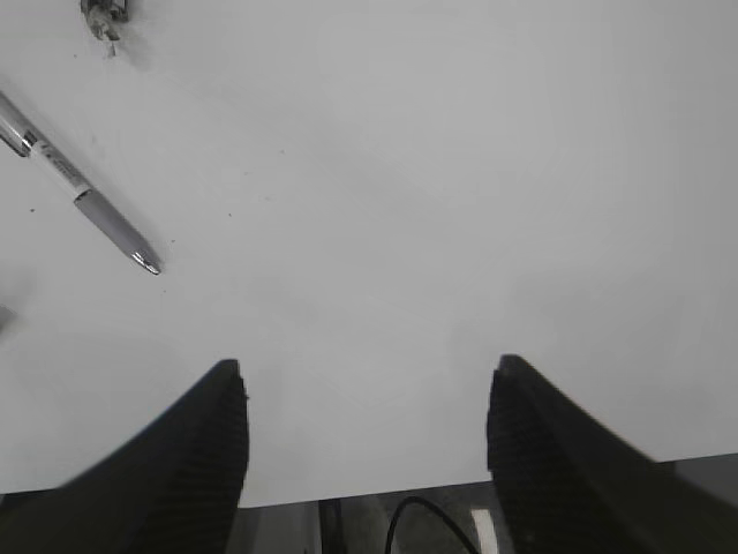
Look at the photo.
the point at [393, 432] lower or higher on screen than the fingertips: lower
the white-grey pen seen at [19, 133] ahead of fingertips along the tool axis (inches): 7.7
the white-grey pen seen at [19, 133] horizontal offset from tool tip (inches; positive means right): -6.8
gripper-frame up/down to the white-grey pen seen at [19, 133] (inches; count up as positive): +0.4
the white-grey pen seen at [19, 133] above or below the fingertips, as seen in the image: above
